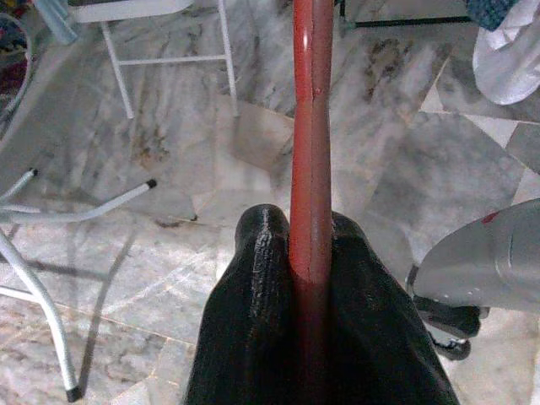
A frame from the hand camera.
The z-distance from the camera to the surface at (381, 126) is 981 mm.
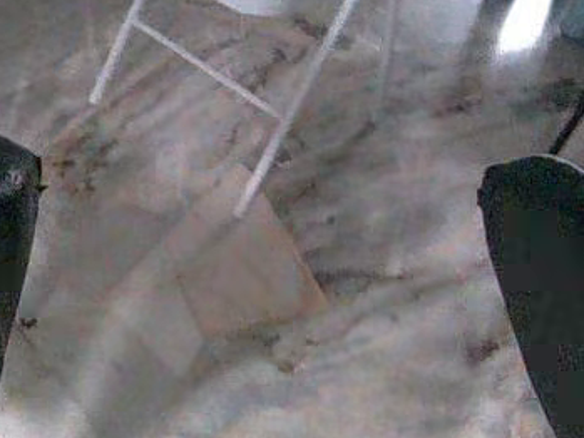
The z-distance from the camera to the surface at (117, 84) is 1309 mm.
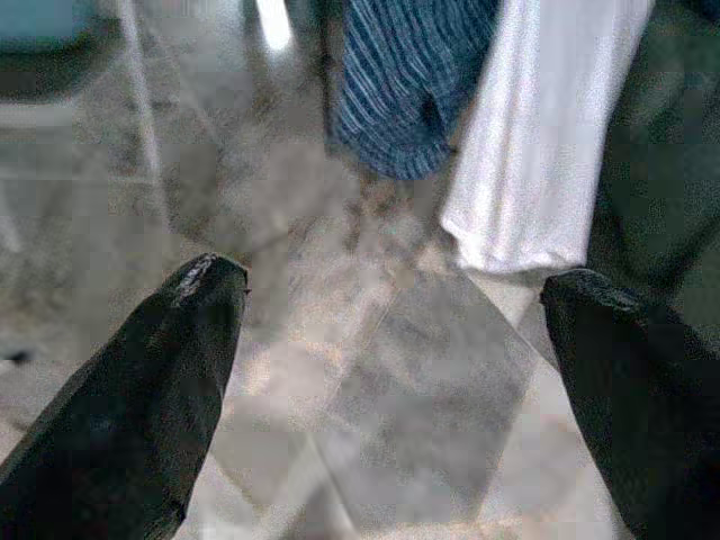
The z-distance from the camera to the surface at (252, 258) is 1026 mm.
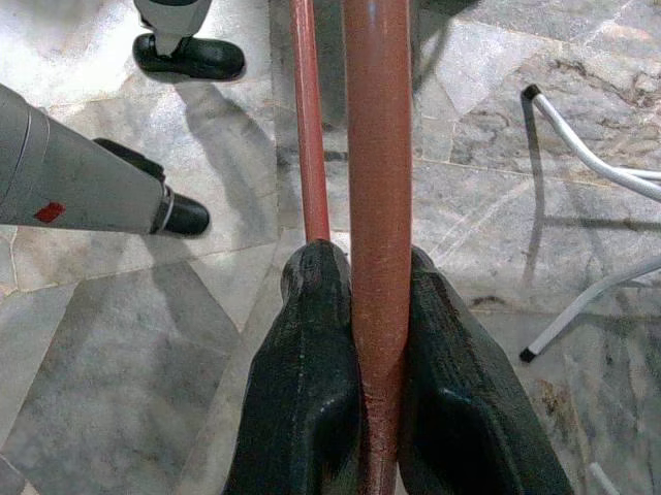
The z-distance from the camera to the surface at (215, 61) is 737 mm.
